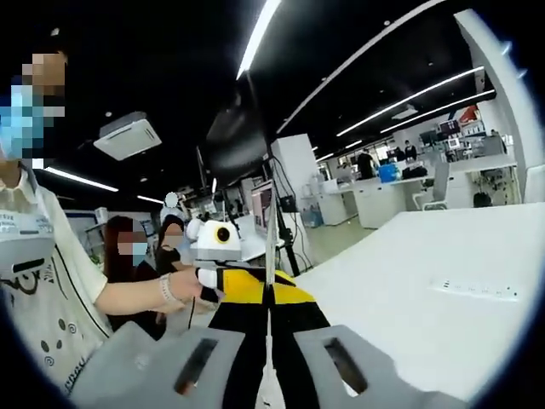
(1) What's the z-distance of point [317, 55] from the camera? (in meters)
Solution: ~1.84 metres
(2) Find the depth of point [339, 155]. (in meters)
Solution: ~4.97 metres
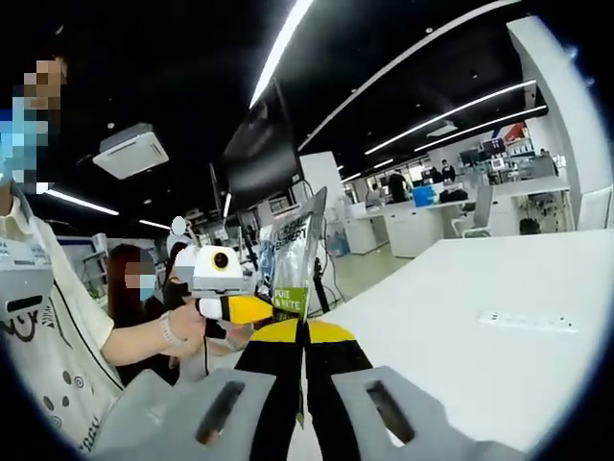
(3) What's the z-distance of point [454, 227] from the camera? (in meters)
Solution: ~1.76 metres
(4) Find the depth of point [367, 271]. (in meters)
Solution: ~2.74 metres
